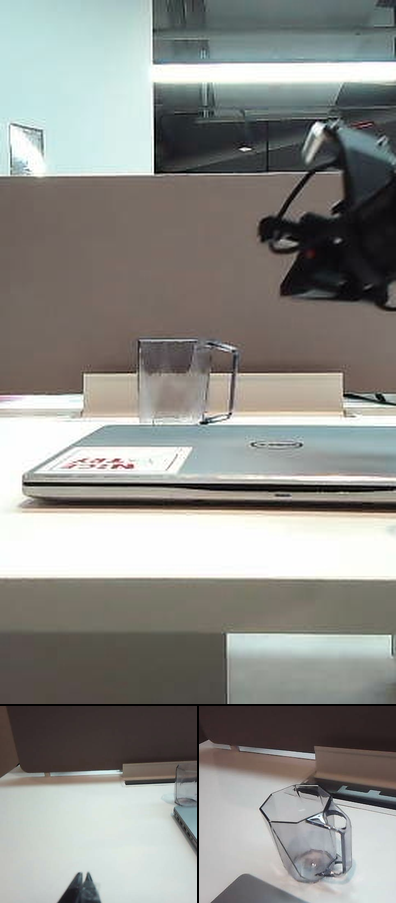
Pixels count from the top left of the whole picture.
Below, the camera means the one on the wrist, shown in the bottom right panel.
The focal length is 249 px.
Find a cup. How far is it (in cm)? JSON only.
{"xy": [307, 834], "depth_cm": 25.8}
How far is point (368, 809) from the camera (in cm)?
42.4
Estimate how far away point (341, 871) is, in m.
0.324
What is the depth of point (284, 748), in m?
0.633
